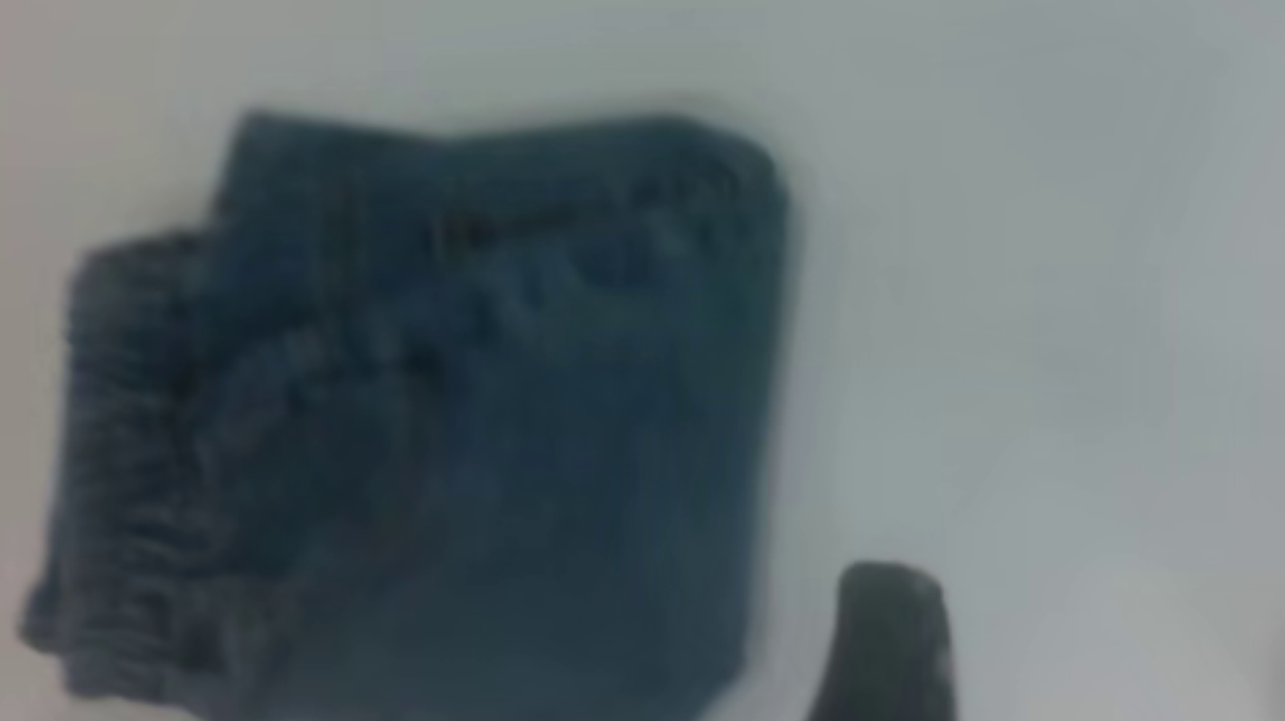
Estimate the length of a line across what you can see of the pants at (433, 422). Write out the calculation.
True size ≈ 24.9 cm
Endpoints: (69, 384), (762, 457)
Size in pixels = √((762 − 69)² + (457 − 384)²) = 697 px
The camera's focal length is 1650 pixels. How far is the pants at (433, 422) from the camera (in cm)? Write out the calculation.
Distance from the camera = focal length × true size ÷ size in pixels = 1650 × 24.9 ÷ 697 = 58.9 cm
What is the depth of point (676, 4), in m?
0.620
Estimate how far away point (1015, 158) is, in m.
0.567
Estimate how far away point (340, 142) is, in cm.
62.8
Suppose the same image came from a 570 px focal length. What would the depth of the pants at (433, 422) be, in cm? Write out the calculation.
Distance from the camera = focal length × true size ÷ size in pixels = 570 × 24.9 ÷ 697 = 20.4 cm
